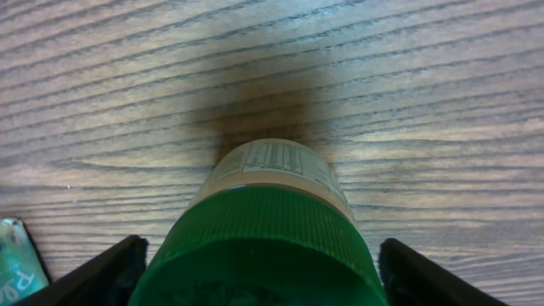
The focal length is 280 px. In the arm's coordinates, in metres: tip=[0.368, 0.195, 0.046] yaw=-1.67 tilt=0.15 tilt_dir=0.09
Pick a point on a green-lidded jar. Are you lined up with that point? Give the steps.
Green-lidded jar: pixel (263, 246)
Spot straight below the gripper: (272, 190)
Gap right in the image ≈ 0.000 m
Gap up in the image ≈ 0.024 m, ignoring height (the point only appears below the landing spot because of the viewpoint)
Image right, in the arm's axes = (cos(yaw), sin(yaw)) = (cos(-1.67), sin(-1.67)) = (-0.099, -0.995)
Image up, in the arm's axes = (-sin(yaw), cos(yaw)) = (0.995, -0.099)
Move = gap right × image right + gap up × image up = 0.000 × (-0.099, -0.995) + 0.024 × (0.995, -0.099) = (0.024, -0.002) m
Goal = tip + move = (0.368, 0.195) + (0.024, -0.002) = (0.392, 0.193) m
Length of the move = √(0.024² + (-0.002)²) = 0.024 m
Lined up (within 0.02 m)? 0.024 ≥ 0.02, so no
